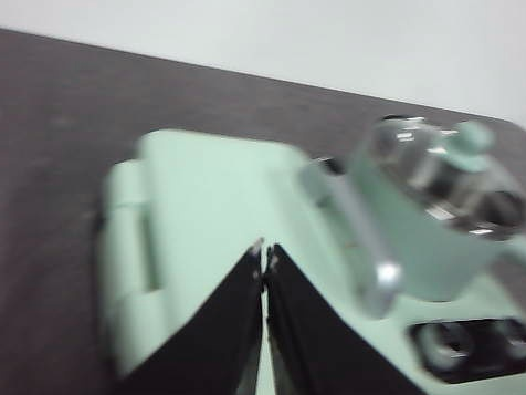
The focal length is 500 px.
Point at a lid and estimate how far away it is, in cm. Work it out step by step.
Pixel: (444, 167)
Edges: (395, 116), (520, 225)
Apparent size = sqrt((520 - 395)**2 + (225 - 116)**2) = 166 px
Real size ~ 14.8 cm
Distance = focal length * real size / apparent size = 500 * 14.8 / 166 = 44.6 cm
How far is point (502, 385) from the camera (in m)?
0.385
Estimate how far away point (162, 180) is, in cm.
38.7
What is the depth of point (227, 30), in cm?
76.0
